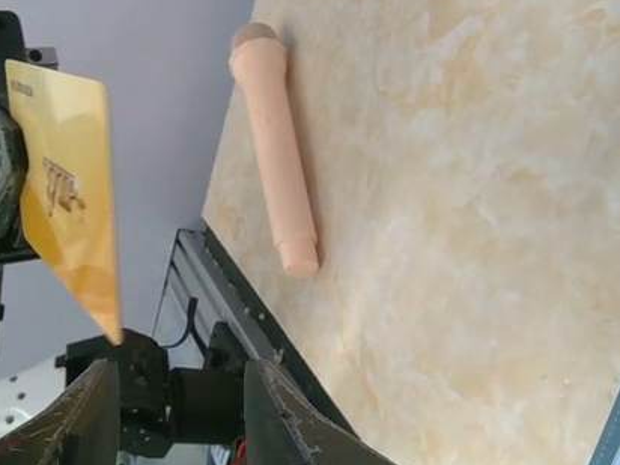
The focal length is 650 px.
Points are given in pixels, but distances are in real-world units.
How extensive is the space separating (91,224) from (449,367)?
24.9cm

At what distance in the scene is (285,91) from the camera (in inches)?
21.62

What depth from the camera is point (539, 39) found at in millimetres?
326

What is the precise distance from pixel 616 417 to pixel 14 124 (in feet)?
0.754

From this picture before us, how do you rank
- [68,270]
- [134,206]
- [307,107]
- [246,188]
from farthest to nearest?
1. [134,206]
2. [246,188]
3. [307,107]
4. [68,270]

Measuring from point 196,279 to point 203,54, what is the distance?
9.77 inches

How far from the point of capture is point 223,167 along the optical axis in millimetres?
686

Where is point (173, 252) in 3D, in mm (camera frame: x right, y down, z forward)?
(-168, 24, 788)

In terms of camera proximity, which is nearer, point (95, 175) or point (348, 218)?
point (95, 175)

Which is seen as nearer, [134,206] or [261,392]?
[261,392]

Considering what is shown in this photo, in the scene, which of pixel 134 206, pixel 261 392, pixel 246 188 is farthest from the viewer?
pixel 134 206

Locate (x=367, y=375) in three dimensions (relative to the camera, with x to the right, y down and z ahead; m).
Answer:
(0.034, 0.087, 0.403)

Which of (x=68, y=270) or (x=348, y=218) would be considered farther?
(x=348, y=218)

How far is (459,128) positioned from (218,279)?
34.0 centimetres

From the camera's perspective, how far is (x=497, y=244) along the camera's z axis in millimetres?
328

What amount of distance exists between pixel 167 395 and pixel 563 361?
0.968ft

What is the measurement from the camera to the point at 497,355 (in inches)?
12.45

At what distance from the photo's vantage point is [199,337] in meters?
0.665

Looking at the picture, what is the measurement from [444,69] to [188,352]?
1.414ft

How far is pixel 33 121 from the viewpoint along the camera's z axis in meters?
0.161

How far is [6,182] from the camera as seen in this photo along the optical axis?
177mm

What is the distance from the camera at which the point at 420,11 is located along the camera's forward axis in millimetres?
413

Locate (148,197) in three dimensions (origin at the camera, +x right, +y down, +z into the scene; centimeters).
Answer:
(-19.2, -4.1, 75.7)
